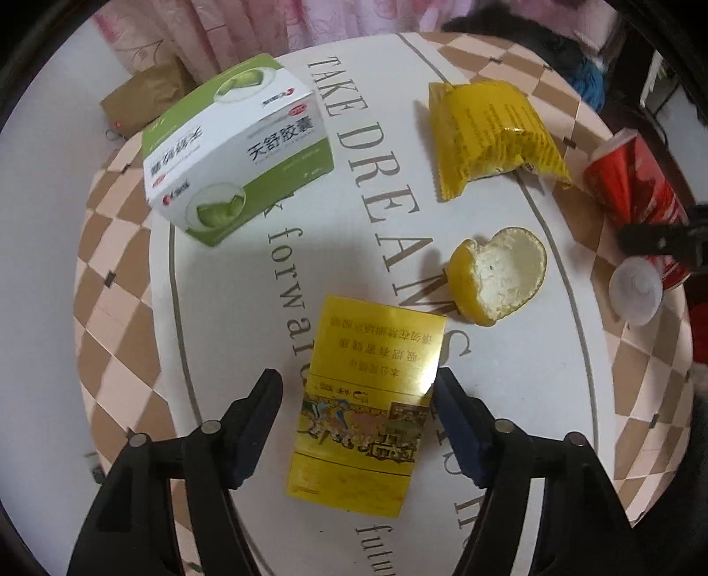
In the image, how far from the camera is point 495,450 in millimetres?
62

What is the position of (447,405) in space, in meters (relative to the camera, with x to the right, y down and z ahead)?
(0.034, 0.039, 0.092)

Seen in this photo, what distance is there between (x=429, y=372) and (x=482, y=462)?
0.152 ft

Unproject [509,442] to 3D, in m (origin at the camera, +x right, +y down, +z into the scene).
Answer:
(0.044, 0.041, 0.061)

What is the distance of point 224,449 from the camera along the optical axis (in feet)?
0.204

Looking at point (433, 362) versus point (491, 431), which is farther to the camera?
point (433, 362)

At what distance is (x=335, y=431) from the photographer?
104 millimetres

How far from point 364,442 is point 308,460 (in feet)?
0.086

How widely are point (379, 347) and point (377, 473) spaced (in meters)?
0.057

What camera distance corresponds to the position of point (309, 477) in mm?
102

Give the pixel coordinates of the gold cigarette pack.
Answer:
(363, 407)

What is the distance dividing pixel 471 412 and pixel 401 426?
0.111 ft

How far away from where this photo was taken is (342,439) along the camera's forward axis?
0.340 feet

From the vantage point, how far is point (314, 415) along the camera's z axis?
10.5cm

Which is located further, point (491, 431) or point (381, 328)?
point (381, 328)

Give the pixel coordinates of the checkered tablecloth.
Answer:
(119, 274)

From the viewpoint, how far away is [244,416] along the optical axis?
77mm

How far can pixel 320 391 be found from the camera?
0.107 m
